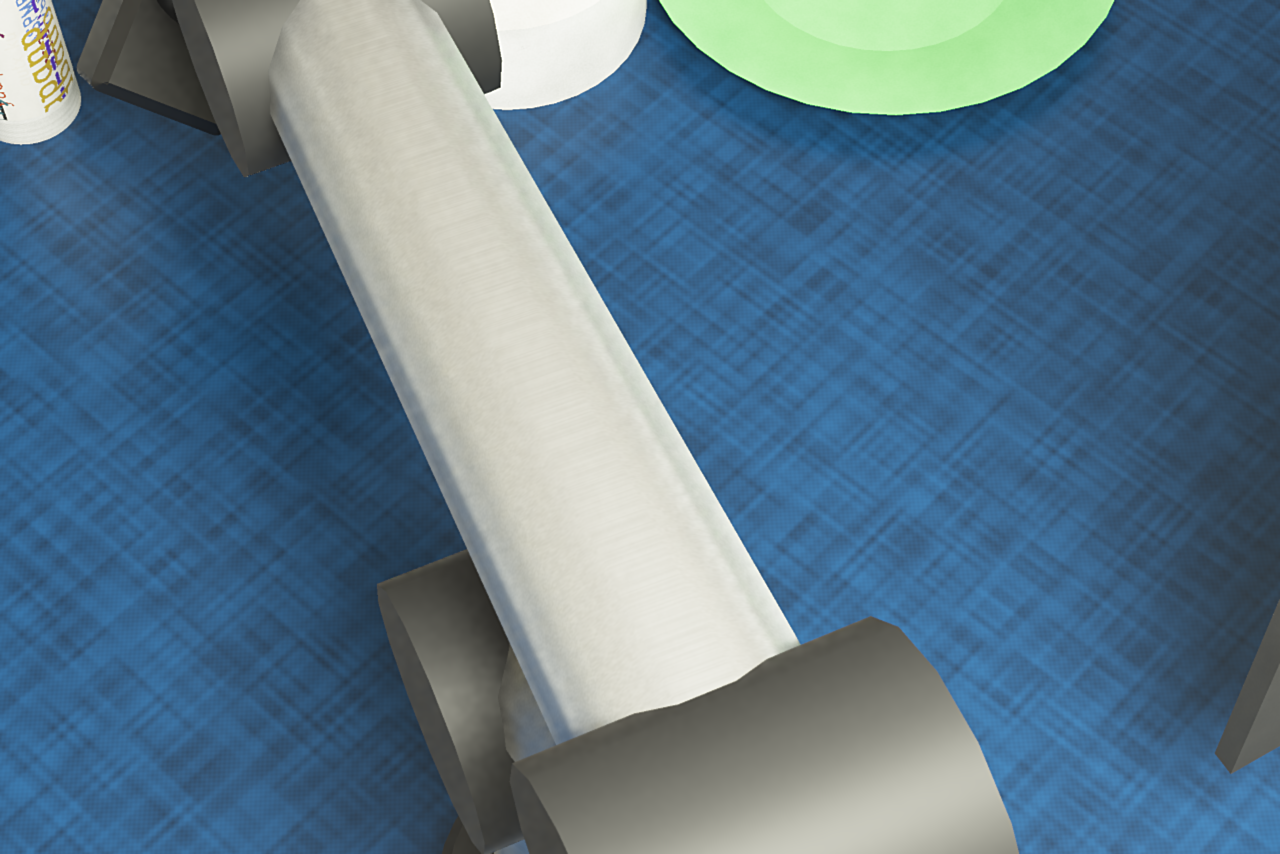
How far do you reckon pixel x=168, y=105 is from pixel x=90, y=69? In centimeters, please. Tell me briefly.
Somewhere around 3.0 centimetres.
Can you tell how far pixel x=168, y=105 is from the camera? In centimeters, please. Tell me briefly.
Estimated at 87.2 centimetres.
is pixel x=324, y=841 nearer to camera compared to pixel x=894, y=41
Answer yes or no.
Yes.
